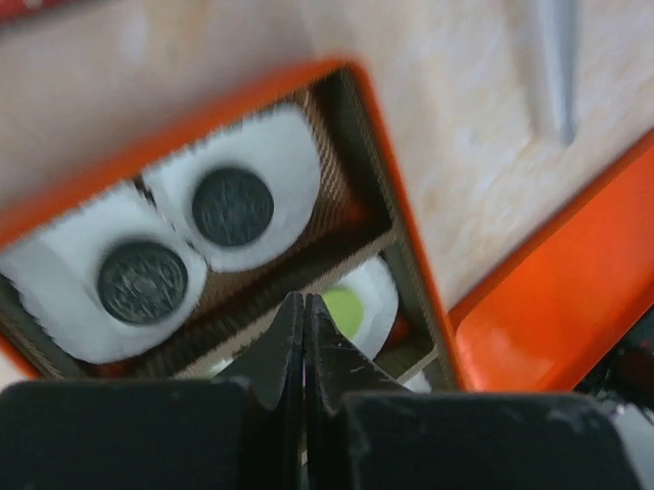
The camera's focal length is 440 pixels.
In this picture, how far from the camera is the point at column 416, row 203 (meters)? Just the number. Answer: 0.329
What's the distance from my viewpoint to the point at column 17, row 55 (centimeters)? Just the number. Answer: 18.7
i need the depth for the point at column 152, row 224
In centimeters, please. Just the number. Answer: 22.8
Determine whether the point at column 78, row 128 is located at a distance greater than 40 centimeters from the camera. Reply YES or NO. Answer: NO.
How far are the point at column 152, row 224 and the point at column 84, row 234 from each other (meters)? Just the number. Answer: 0.033
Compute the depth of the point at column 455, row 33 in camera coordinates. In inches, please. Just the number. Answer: 11.9
